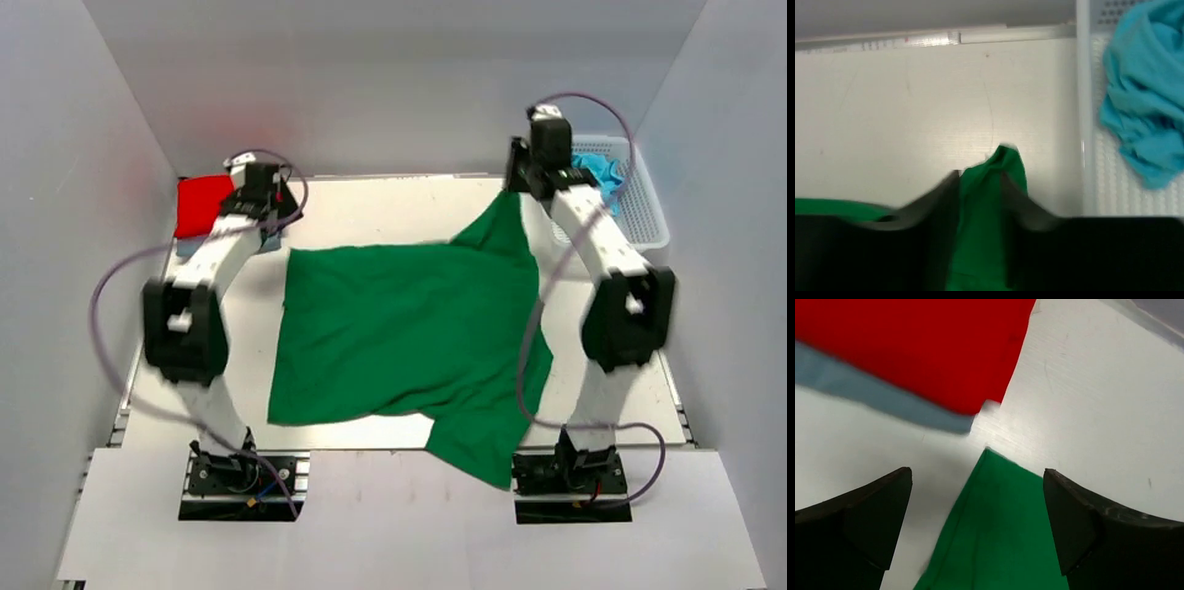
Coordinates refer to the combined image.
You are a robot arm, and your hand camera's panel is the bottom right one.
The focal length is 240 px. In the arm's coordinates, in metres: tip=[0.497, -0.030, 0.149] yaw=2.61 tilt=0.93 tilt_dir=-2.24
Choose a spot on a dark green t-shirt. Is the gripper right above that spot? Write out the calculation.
Dark green t-shirt: pixel (996, 535)
Going straight down, the gripper lands at: (960, 464)
Offset right in the picture ≈ 0.042 m
Offset up in the picture ≈ -0.084 m
Picture right, in the arm's axes = (cos(yaw), sin(yaw)) = (cos(2.61), sin(2.61)) = (-0.862, 0.507)
Picture up, in the arm's axes = (-sin(yaw), cos(yaw)) = (-0.507, -0.862)
Move = offset right × picture right + offset up × picture up = 0.042 × (-0.862, 0.507) + (-0.084) × (-0.507, -0.862) = (0.006, 0.094) m
Target = tip + move = (0.497, -0.030) + (0.006, 0.094) = (0.503, 0.064) m
Distance to move = √(0.006² + 0.094²) = 0.094 m
Lined up (within 0.02 m)? 0.094 ≥ 0.02, so no
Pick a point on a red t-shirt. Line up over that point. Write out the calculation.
Red t-shirt: pixel (916, 348)
Going straight down, the gripper lands at: (960, 464)
Offset right in the picture ≈ -0.045 m
Offset up in the picture ≈ 0.102 m
Picture right, in the arm's axes = (cos(yaw), sin(yaw)) = (cos(2.61), sin(2.61)) = (-0.862, 0.507)
Picture up, in the arm's axes = (-sin(yaw), cos(yaw)) = (-0.507, -0.862)
Move = offset right × picture right + offset up × picture up = -0.045 × (-0.862, 0.507) + 0.102 × (-0.507, -0.862) = (-0.013, -0.111) m
Target = tip + move = (0.497, -0.030) + (-0.013, -0.111) = (0.484, -0.141) m
Distance to move = √((-0.013)² + (-0.111)²) = 0.112 m
Lined up before the move (within 0.02 m)? 0.112 ≥ 0.02, so no
